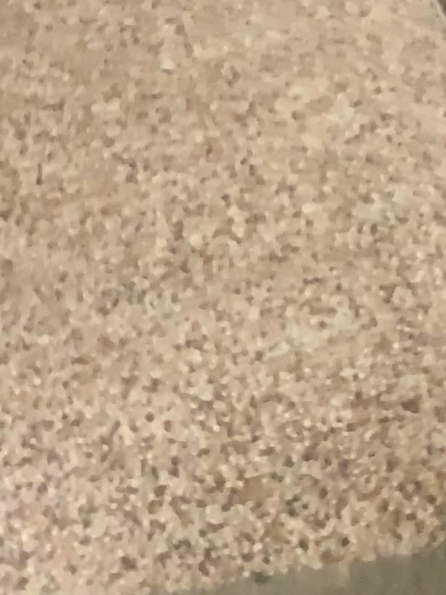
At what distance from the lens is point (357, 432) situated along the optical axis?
8.91 ft

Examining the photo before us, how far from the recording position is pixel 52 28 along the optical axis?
160 inches

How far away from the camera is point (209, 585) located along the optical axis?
2397 mm

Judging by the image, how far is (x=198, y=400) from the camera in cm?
282

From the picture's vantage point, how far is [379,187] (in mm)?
3347

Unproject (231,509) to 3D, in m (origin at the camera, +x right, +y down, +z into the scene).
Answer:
(0.02, 0.46, 2.59)

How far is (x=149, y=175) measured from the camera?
11.3 ft

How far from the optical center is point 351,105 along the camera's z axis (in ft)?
12.0

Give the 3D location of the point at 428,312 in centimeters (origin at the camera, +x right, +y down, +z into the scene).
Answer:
(52, 4, 298)

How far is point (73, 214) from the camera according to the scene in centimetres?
334

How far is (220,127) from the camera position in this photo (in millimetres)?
3603

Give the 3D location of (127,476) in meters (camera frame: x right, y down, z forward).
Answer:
(-0.21, 0.40, 2.68)
